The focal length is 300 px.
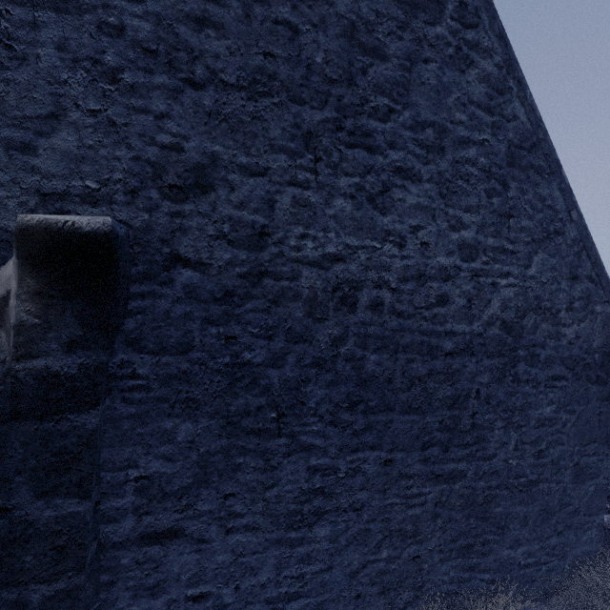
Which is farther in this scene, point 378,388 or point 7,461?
point 378,388

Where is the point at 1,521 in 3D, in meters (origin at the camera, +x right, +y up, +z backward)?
(-1.56, -1.11, -1.56)

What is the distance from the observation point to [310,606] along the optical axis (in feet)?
8.21

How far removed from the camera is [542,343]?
309cm

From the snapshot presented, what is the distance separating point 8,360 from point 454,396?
3.16 m

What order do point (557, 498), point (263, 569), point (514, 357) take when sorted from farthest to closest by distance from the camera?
point (557, 498) → point (514, 357) → point (263, 569)

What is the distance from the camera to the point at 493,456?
9.93 feet

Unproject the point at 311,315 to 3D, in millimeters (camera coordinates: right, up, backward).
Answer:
(46, -82, -2271)

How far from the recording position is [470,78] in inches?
98.6

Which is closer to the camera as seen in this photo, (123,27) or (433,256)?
(123,27)

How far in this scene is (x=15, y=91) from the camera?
5.27 ft

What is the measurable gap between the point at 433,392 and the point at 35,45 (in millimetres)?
3523

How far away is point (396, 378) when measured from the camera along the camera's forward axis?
2574mm

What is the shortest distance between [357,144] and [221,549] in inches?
123

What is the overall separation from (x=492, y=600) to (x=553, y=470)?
4.83 feet

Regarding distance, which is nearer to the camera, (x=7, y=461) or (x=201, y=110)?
(x=7, y=461)

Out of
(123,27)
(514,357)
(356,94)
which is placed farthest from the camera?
(514,357)

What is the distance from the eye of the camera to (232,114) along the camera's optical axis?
76.9 inches

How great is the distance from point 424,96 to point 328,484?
3168 mm

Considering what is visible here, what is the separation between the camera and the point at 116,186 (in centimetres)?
179

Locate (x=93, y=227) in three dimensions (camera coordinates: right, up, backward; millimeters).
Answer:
(-976, 359, -1410)

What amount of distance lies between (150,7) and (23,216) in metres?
1.45

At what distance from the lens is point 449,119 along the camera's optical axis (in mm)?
2477
